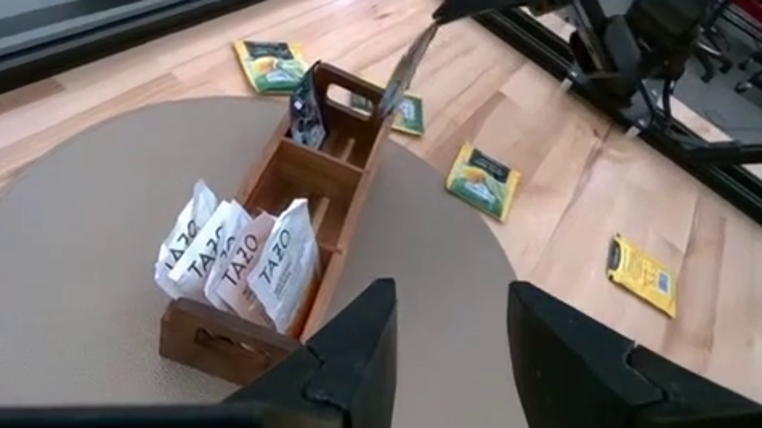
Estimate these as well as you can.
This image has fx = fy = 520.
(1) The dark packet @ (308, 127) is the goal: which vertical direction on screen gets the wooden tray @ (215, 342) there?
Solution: up
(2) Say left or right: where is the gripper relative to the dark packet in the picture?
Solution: right
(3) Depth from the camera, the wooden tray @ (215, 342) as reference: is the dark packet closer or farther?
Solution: farther
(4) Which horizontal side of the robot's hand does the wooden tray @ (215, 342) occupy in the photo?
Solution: left
